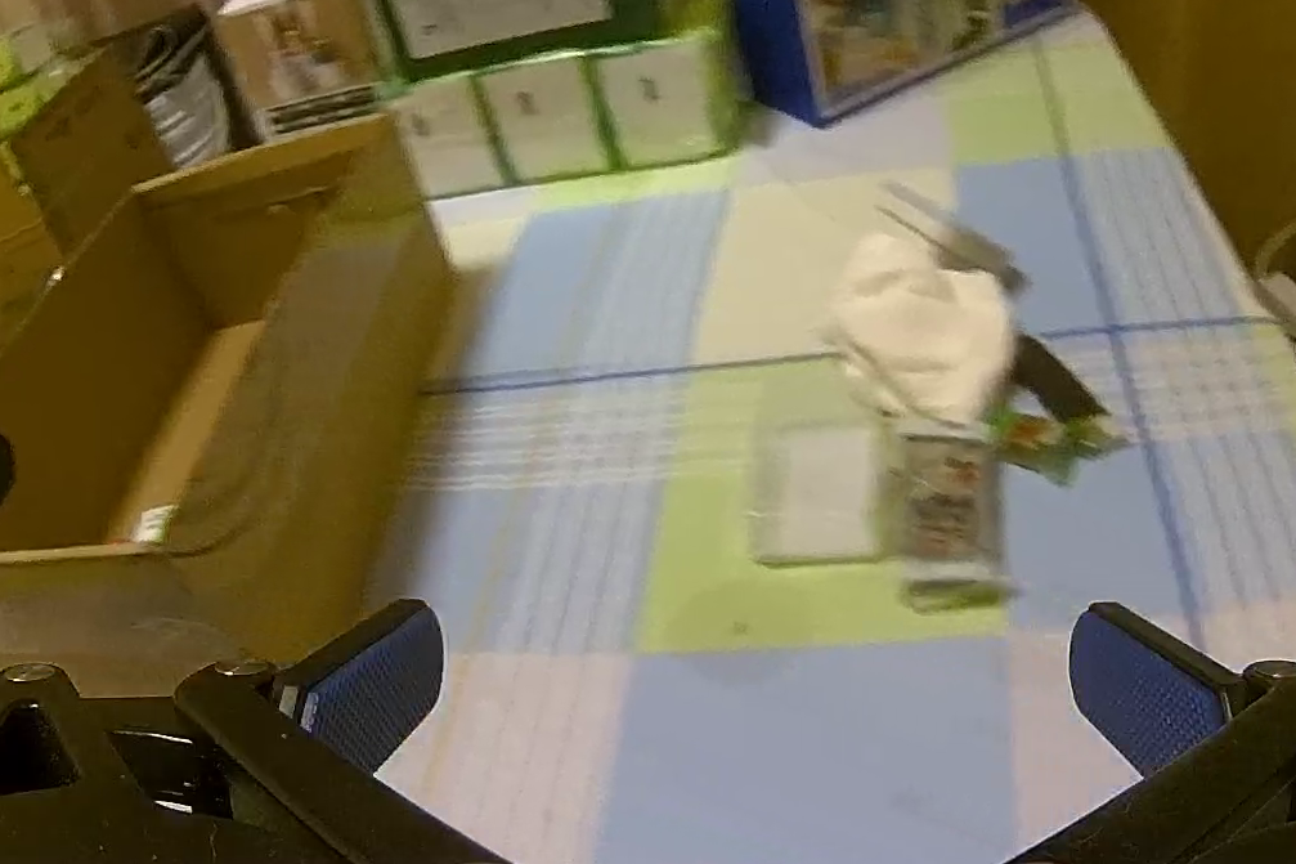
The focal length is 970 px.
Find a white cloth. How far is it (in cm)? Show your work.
Location: (927, 339)
Edge pixels: (834, 293), (1007, 376)
Size in the image = √((1007 - 834)² + (376 - 293)²) = 192 px
Actual size ≈ 9.1 cm
Depth = focal length × actual size / size in the image = 970 × 9.1 / 192 = 46.0 cm
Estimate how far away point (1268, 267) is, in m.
0.952
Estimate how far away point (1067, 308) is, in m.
0.493
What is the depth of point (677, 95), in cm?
64.1
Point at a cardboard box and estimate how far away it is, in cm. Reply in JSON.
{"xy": [140, 397], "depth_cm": 54.0}
